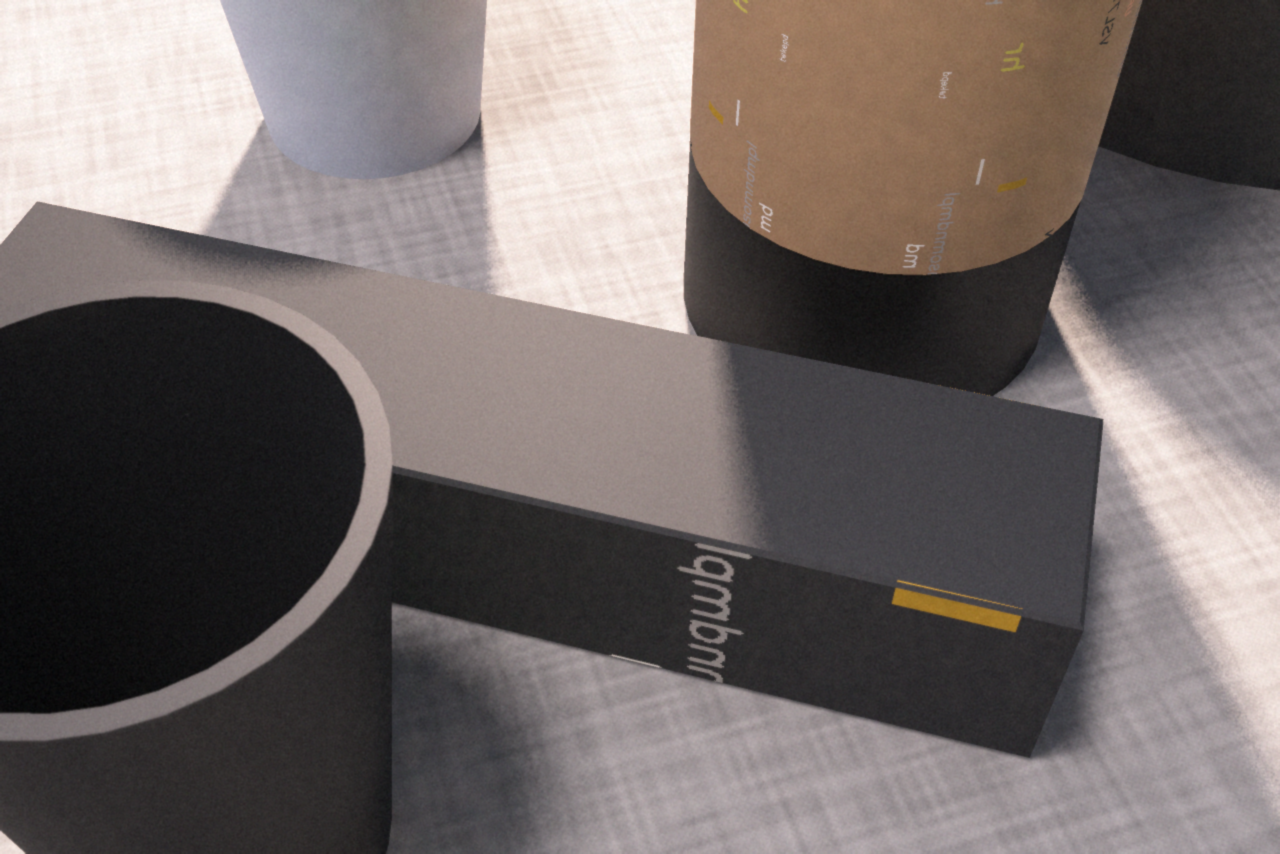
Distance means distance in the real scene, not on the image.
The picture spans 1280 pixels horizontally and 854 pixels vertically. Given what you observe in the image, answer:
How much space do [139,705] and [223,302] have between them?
5.8cm

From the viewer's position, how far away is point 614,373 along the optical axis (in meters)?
0.245

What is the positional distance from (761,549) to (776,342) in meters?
0.070

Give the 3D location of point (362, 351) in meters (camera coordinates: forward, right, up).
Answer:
(0.248, -0.046, 0.013)

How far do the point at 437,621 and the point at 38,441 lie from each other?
84 mm

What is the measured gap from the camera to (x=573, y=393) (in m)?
0.242

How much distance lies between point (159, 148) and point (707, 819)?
0.680 ft

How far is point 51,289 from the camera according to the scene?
25.7 cm

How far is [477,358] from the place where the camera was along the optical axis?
0.810 feet

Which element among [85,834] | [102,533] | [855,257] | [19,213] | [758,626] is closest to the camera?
[85,834]

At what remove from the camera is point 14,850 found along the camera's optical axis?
23.0cm

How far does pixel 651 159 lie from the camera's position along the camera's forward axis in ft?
1.127

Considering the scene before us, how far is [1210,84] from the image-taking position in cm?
32.4

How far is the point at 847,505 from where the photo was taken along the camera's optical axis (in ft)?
0.746

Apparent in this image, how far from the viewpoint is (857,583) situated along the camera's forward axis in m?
0.220

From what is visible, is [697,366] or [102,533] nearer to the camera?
[102,533]

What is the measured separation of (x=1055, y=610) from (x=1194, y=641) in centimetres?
5.7

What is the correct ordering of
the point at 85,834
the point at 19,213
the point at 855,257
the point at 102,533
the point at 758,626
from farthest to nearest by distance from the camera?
the point at 19,213
the point at 855,257
the point at 758,626
the point at 102,533
the point at 85,834

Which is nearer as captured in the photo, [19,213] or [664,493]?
[664,493]

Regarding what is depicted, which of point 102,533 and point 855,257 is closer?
point 102,533

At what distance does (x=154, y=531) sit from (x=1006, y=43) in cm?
14.6

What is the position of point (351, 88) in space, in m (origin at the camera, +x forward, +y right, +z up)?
(0.315, -0.061, 0.072)

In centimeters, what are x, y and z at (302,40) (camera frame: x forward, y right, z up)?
(30.5, -6.9, 8.0)
